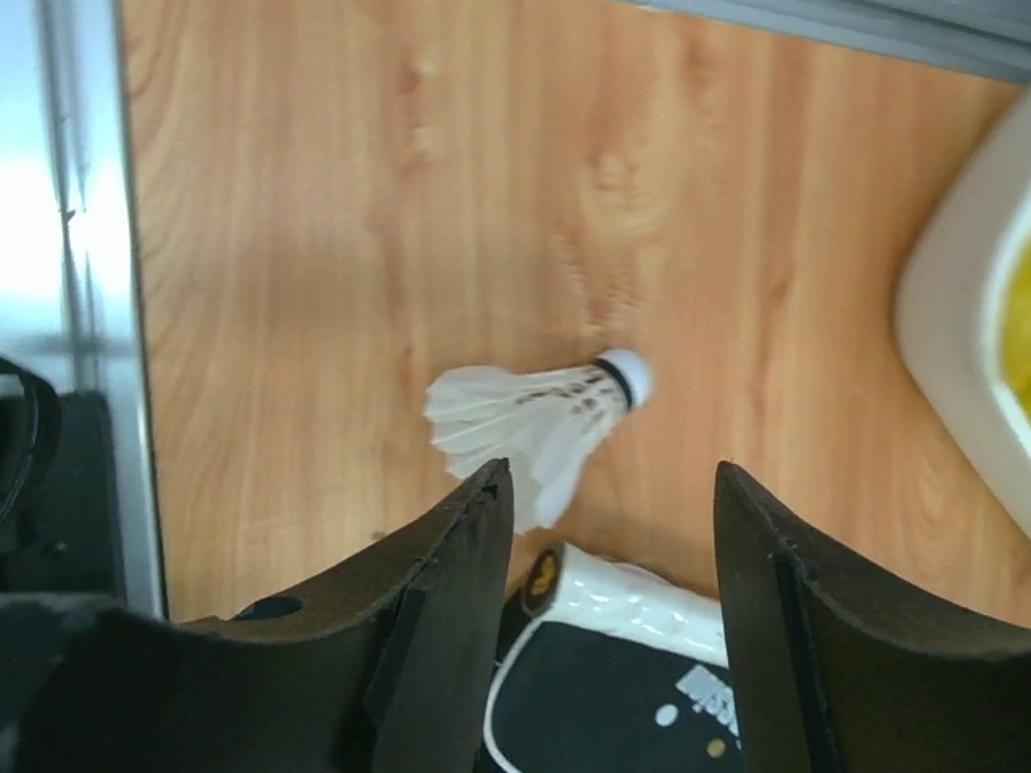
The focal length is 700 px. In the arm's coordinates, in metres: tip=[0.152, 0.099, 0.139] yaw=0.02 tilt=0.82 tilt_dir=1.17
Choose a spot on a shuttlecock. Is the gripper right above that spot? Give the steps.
Shuttlecock: at (532, 416)
Where the gripper would land: (489, 396)
Gap right in the image ≈ 0.012 m
Gap up in the image ≈ -0.006 m
Image right, in the arm's axes = (cos(yaw), sin(yaw)) = (cos(0.02), sin(0.02)) = (1.000, 0.020)
Image up, in the arm's axes = (-sin(yaw), cos(yaw)) = (-0.020, 1.000)
Move = gap right × image right + gap up × image up = 0.012 × (1.000, 0.020) + (-0.006) × (-0.020, 1.000) = (0.012, -0.006) m
Goal = tip + move = (0.152, 0.099) + (0.012, -0.006) = (0.164, 0.093) m
Distance to move = √(0.012² + (-0.006)²) = 0.013 m
Lined up (within 0.02 m)? 0.013 < 0.02, so yes
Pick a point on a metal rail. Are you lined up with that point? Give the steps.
Metal rail: at (20, 210)
Where the gripper would land: (489, 396)
Gap right in the image ≈ -0.139 m
Gap up in the image ≈ 0.061 m
Image right, in the arm's axes = (cos(yaw), sin(yaw)) = (cos(0.02), sin(0.02)) = (1.000, 0.020)
Image up, in the arm's axes = (-sin(yaw), cos(yaw)) = (-0.020, 1.000)
Move = gap right × image right + gap up × image up = -0.139 × (1.000, 0.020) + 0.061 × (-0.020, 1.000) = (-0.140, 0.058) m
Goal = tip + move = (0.152, 0.099) + (-0.140, 0.058) = (0.012, 0.157) m
Distance to move = √((-0.140)² + 0.058²) = 0.152 m
Lined up (within 0.02 m)? 0.152 ≥ 0.02, so no
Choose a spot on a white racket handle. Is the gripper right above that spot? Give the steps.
White racket handle: at (632, 599)
Where the gripper would land: (489, 396)
Gap right in the image ≈ 0.052 m
Gap up in the image ≈ -0.082 m
Image right, in the arm's axes = (cos(yaw), sin(yaw)) = (cos(0.02), sin(0.02)) = (1.000, 0.020)
Image up, in the arm's axes = (-sin(yaw), cos(yaw)) = (-0.020, 1.000)
Move = gap right × image right + gap up × image up = 0.052 × (1.000, 0.020) + (-0.082) × (-0.020, 1.000) = (0.054, -0.081) m
Goal = tip + move = (0.152, 0.099) + (0.054, -0.081) = (0.206, 0.018) m
Distance to move = √(0.054² + (-0.081)²) = 0.097 m
Lined up (within 0.02 m)? 0.097 ≥ 0.02, so no
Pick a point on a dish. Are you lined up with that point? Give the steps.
Dish: at (956, 363)
Where the gripper would land: (489, 396)
Gap right in the image ≈ 0.200 m
Gap up in the image ≈ 0.008 m
Image right, in the arm's axes = (cos(yaw), sin(yaw)) = (cos(0.02), sin(0.02)) = (1.000, 0.020)
Image up, in the arm's axes = (-sin(yaw), cos(yaw)) = (-0.020, 1.000)
Move = gap right × image right + gap up × image up = 0.200 × (1.000, 0.020) + 0.008 × (-0.020, 1.000) = (0.200, 0.012) m
Goal = tip + move = (0.152, 0.099) + (0.200, 0.012) = (0.352, 0.111) m
Distance to move = √(0.200² + 0.012²) = 0.200 m
Lined up (within 0.02 m)? 0.200 ≥ 0.02, so no
